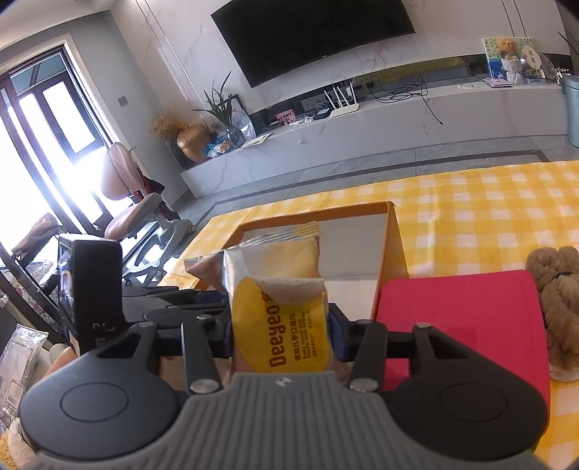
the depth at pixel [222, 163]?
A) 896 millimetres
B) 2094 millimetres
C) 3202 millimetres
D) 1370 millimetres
B

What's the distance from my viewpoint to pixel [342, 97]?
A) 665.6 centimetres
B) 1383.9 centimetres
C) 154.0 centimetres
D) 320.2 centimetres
C

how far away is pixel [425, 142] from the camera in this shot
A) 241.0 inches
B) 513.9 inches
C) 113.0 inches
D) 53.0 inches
D

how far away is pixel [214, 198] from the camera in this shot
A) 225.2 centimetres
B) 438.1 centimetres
A

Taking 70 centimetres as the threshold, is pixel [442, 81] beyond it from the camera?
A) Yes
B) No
A

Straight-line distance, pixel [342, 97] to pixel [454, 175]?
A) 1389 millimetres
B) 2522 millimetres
A

